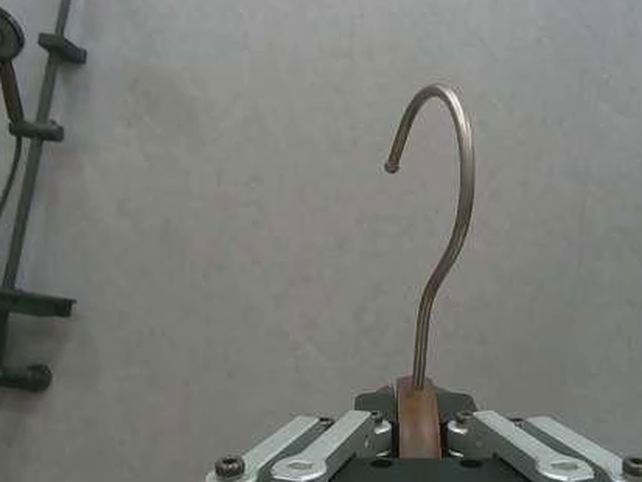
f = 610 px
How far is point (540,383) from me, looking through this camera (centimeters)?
123.8 cm
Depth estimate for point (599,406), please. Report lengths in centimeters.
121.5 cm
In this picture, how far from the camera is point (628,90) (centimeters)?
128.2 cm
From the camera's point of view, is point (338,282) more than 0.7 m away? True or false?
true
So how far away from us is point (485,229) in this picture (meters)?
1.283 m
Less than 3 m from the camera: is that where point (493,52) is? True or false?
true
